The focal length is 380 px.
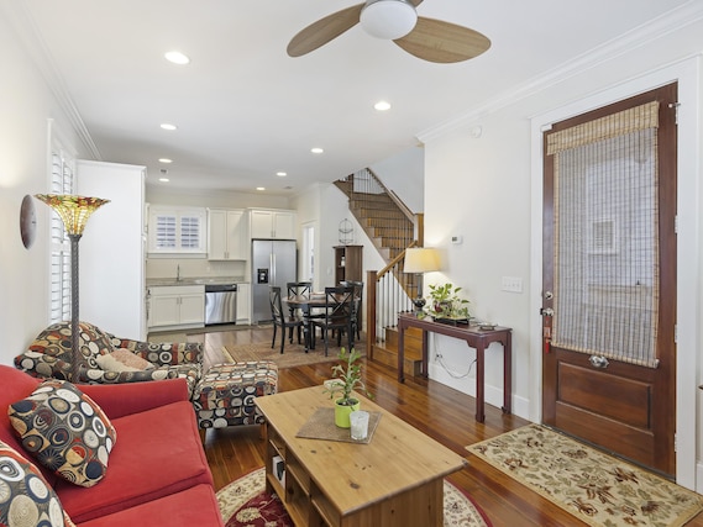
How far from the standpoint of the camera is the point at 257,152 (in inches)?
210

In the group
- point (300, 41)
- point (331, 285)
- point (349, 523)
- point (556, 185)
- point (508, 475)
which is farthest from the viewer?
point (331, 285)

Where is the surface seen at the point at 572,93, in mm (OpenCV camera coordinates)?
(1738, -1337, 2886)

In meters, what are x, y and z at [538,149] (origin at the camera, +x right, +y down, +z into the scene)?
(1.58, -0.96, 3.13)

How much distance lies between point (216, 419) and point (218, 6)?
271cm

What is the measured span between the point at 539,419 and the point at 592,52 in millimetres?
2870

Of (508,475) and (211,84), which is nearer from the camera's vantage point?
(508,475)

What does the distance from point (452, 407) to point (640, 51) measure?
10.3 ft

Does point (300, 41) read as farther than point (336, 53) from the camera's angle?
No

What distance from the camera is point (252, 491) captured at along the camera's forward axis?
2.27m

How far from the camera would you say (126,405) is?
7.32 feet

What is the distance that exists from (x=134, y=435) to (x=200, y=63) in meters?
2.58

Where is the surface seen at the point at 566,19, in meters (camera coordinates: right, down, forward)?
(1.34, -1.52, 2.29)

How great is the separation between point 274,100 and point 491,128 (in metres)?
2.08

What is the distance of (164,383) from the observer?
238 centimetres

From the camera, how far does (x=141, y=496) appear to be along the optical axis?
4.89ft

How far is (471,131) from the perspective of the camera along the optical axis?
3784 millimetres

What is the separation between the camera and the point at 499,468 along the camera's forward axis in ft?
8.03

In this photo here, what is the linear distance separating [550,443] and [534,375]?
0.56m

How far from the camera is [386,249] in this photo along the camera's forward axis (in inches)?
243

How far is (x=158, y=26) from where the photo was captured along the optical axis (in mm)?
2477

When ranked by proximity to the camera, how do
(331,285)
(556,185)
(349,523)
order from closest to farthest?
(349,523), (556,185), (331,285)
